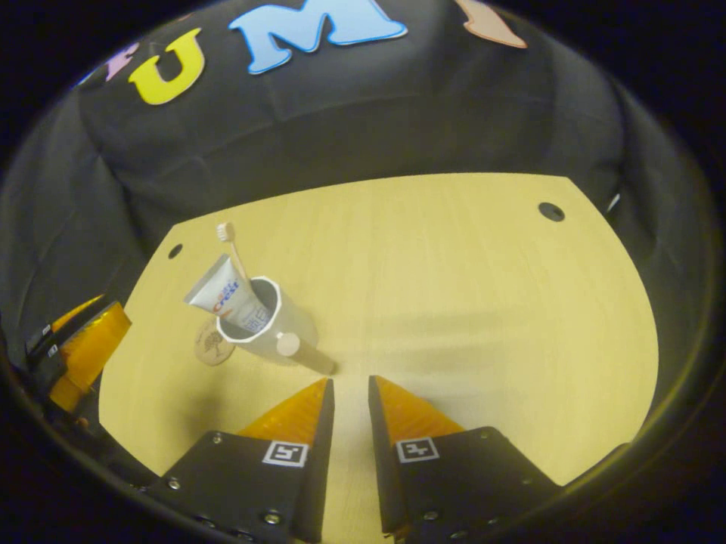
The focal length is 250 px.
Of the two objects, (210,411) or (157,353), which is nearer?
(210,411)

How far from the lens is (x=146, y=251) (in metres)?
0.758

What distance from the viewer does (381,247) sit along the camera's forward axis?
15.26 inches

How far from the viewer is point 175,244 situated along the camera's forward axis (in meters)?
0.567

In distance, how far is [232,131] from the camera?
1.425 feet

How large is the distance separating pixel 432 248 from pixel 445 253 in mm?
23

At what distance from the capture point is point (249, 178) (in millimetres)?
551

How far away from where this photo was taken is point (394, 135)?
43.2cm

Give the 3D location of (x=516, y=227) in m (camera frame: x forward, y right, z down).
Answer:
(0.346, 0.260, -0.086)

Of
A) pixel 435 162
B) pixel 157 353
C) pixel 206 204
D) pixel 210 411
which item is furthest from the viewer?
pixel 206 204

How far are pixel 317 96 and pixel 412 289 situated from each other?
462mm

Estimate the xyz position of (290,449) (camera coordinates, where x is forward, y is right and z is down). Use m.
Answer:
(0.062, -0.025, 0.072)

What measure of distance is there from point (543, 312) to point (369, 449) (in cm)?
28.4

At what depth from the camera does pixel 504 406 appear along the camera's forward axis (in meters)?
0.195

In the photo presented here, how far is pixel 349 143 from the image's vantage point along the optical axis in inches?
18.01

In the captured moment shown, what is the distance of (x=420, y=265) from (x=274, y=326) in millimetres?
226

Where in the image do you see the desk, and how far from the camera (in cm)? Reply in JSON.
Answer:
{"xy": [469, 302], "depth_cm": 29.1}

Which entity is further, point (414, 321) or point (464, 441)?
point (414, 321)

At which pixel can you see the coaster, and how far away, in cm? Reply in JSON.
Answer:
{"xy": [210, 346], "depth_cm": 31.9}
